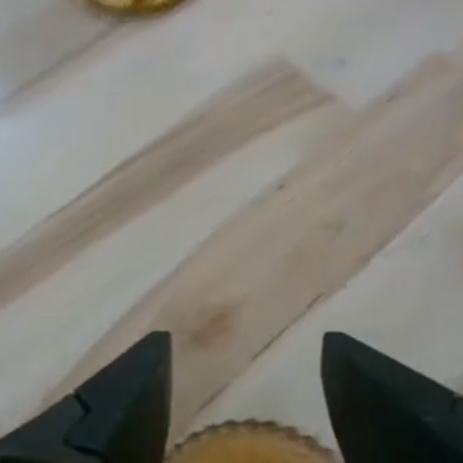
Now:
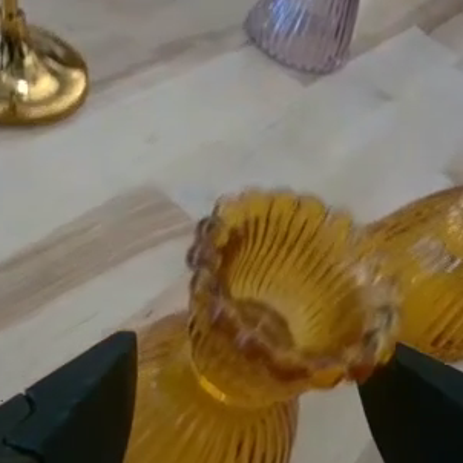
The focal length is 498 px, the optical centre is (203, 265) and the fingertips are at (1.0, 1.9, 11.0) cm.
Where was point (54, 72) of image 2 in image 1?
out of view
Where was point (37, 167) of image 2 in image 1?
[164, 54]
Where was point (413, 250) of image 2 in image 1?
out of view
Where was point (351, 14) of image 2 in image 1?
out of view
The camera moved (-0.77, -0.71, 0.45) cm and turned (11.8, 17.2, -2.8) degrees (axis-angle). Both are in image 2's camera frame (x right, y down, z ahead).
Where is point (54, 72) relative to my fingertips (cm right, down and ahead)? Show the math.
Same point in image 1: out of view, so can't triangulate
Estimated depth ≈ 22.3 cm
Right of the camera = (x - centre x) · depth / focal length = (54 - 203) · 22.3 / 498 = -6.7 cm
Down from the camera = (y - centre y) · depth / focal length = (72 - 265) · 22.3 / 498 = -8.6 cm
Offset = (right, down, depth) - fingertips = (-6.7, -8.6, 22.3) - (1.0, 1.9, 11.0) = (-7.7, -10.5, 11.3) cm
If I closed now, would that point be between the fingertips? no
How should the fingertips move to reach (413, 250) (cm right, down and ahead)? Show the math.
Same point in image 1: out of view, so can't triangulate
Estimated depth ≈ 18.6 cm
Right of the camera = (x - centre x) · depth / focal length = (413 - 203) · 18.6 / 498 = 7.8 cm
Down from the camera = (y - centre y) · depth / focal length = (250 - 265) · 18.6 / 498 = -0.6 cm
Offset = (right, down, depth) - fingertips = (7.8, -0.6, 18.6) - (1.0, 1.9, 11.0) = (6.8, -2.5, 7.6) cm
If I closed now, would that point be between the fingertips? no
